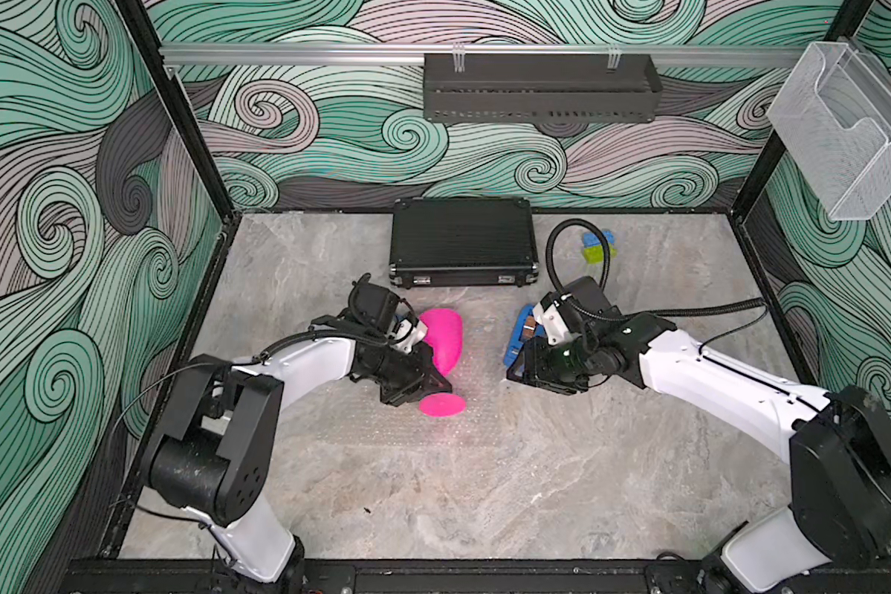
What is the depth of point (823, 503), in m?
0.45
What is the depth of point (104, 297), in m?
0.86
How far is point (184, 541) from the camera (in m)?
0.80
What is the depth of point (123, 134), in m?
0.91
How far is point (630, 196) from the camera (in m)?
1.25
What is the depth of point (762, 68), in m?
1.02
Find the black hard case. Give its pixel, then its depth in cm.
(425, 250), 110.7 cm
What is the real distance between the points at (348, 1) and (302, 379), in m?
0.66
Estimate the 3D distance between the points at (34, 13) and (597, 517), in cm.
106.4
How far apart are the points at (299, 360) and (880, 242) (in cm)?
91.3
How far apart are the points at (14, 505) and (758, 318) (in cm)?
92.6
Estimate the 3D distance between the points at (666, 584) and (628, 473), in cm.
15.7
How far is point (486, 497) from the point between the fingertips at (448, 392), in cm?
17.0
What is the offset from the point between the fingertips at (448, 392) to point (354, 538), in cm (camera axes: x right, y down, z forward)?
-13.8, 19.6, -8.5
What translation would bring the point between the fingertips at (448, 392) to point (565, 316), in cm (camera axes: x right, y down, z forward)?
15.8, -14.4, -17.2
